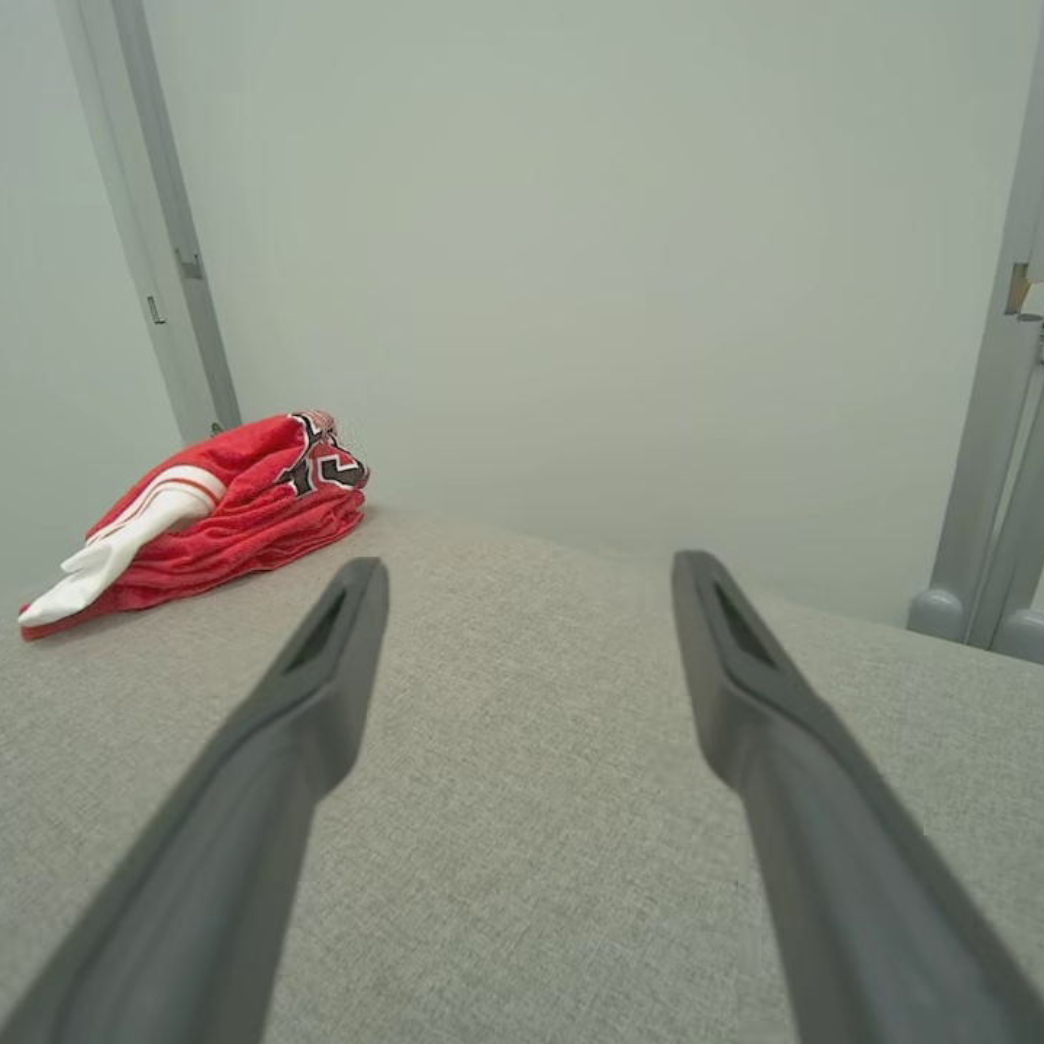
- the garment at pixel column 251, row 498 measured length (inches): 7.4
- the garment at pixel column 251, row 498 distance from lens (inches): 17.2
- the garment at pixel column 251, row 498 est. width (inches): 3.2
